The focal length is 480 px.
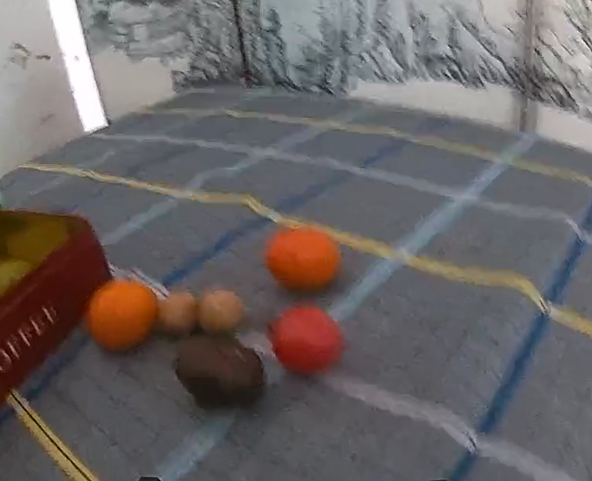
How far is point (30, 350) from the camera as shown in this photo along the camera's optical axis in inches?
9.38

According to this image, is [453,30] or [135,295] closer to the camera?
[135,295]

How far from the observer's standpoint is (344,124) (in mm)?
560

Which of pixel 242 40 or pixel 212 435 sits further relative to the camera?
pixel 242 40

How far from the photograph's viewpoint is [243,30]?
0.828 metres

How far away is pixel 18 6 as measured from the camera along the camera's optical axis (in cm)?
96.6

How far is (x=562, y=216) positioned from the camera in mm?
341

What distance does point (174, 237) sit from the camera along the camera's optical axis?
350 millimetres

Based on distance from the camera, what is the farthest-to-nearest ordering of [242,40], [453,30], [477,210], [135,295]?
[242,40], [453,30], [477,210], [135,295]

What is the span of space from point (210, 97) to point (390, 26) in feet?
1.010

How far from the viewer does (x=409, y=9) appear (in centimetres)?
65.5

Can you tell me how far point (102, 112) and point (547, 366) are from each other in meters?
1.215

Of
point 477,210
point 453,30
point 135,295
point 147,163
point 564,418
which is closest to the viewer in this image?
point 564,418

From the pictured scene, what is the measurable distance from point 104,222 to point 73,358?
176 mm

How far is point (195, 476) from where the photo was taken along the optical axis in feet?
0.570

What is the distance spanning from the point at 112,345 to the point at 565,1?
658mm

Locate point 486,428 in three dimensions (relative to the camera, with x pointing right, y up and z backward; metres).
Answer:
(0.082, -0.076, -0.181)

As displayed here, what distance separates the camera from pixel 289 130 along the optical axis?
1.813ft

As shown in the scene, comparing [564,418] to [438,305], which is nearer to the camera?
[564,418]

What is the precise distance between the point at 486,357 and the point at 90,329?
0.205 metres

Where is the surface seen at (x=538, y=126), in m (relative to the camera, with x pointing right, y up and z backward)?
(0.343, 0.182, -0.623)

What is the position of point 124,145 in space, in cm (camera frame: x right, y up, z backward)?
(-21.9, 13.2, -59.4)

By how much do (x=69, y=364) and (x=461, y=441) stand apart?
0.208 m
